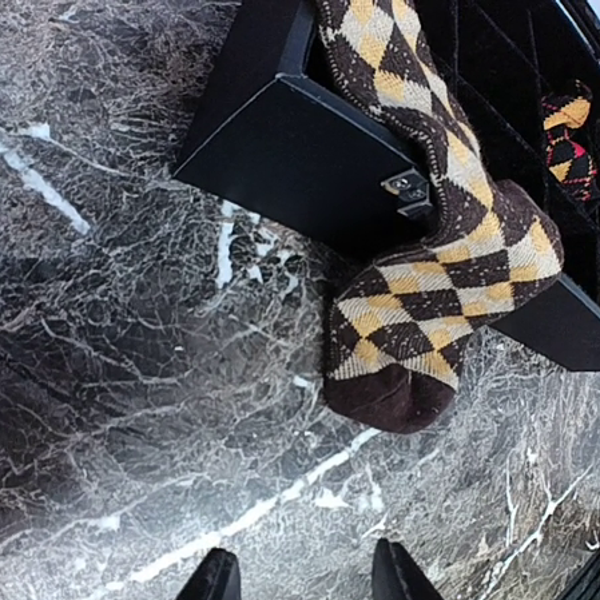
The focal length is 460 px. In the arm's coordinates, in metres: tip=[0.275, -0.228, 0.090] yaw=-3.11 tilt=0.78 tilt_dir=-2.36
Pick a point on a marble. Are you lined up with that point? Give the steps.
Marble: at (103, 413)
Where the gripper would land if lowered straight down: (179, 487)
Error right in the picture ≈ -0.026 m
Error up in the picture ≈ 0.029 m
Picture right, in the arm's axes = (cos(yaw), sin(yaw)) = (cos(-3.11), sin(-3.11)) = (-1.000, -0.032)
Picture up, in the arm's axes = (-sin(yaw), cos(yaw)) = (0.032, -1.000)
Move = error right * picture right + error up * picture up = -0.026 * (-1.000, -0.032) + 0.029 * (0.032, -1.000) = (0.027, -0.028) m
New position = tip + move = (0.275, -0.228) + (0.027, -0.028) = (0.302, -0.256) m
Length of the move = sqrt(0.027^2 + (-0.028)^2) = 0.039 m
Lined up (within 0.02 m)? 0.039 >= 0.02, so no
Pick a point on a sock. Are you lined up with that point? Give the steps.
Sock: at (404, 321)
Where the gripper would land if lowered straight down: (179, 487)
Error right in the picture ≈ 0.097 m
Error up in the picture ≈ 0.062 m
Picture right, in the arm's axes = (cos(yaw), sin(yaw)) = (cos(-3.11), sin(-3.11)) = (-1.000, -0.032)
Picture up, in the arm's axes = (-sin(yaw), cos(yaw)) = (0.032, -1.000)
Move = error right * picture right + error up * picture up = 0.097 * (-1.000, -0.032) + 0.062 * (0.032, -1.000) = (-0.095, -0.065) m
New position = tip + move = (0.275, -0.228) + (-0.095, -0.065) = (0.180, -0.293) m
Length of the move = sqrt((-0.095)^2 + (-0.065)^2) = 0.115 m
Lined up (within 0.02 m)? 0.115 >= 0.02, so no
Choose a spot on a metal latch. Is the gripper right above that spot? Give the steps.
Metal latch: at (406, 186)
Where the gripper would land if lowered straight down: (179, 487)
Error right in the picture ≈ 0.045 m
Error up in the picture ≈ 0.098 m
Picture right, in the arm's axes = (cos(yaw), sin(yaw)) = (cos(-3.11), sin(-3.11)) = (-1.000, -0.032)
Picture up, in the arm's axes = (-sin(yaw), cos(yaw)) = (0.032, -1.000)
Move = error right * picture right + error up * picture up = 0.045 * (-1.000, -0.032) + 0.098 * (0.032, -1.000) = (-0.042, -0.099) m
New position = tip + move = (0.275, -0.228) + (-0.042, -0.099) = (0.233, -0.327) m
Length of the move = sqrt((-0.042)^2 + (-0.099)^2) = 0.108 m
Lined up (within 0.02 m)? 0.108 >= 0.02, so no
